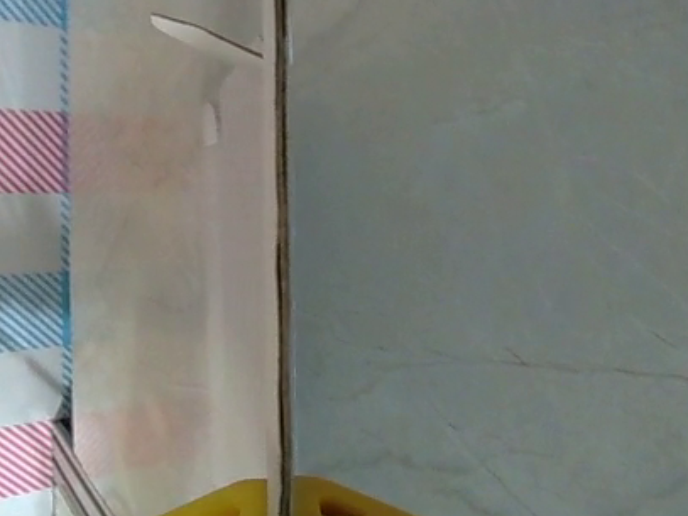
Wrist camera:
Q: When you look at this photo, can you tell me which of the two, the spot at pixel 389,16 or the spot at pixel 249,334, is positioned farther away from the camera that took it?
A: The spot at pixel 249,334
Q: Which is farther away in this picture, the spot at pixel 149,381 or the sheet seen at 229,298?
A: The spot at pixel 149,381
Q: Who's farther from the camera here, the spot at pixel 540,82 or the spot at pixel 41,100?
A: The spot at pixel 41,100
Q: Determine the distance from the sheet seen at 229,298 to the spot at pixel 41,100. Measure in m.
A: Approx. 0.443 metres
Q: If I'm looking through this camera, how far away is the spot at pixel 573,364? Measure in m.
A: Approx. 0.198 metres
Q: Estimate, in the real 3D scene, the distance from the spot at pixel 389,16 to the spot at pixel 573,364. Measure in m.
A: Approx. 0.142 metres
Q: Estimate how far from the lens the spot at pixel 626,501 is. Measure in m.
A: Approx. 0.188 metres
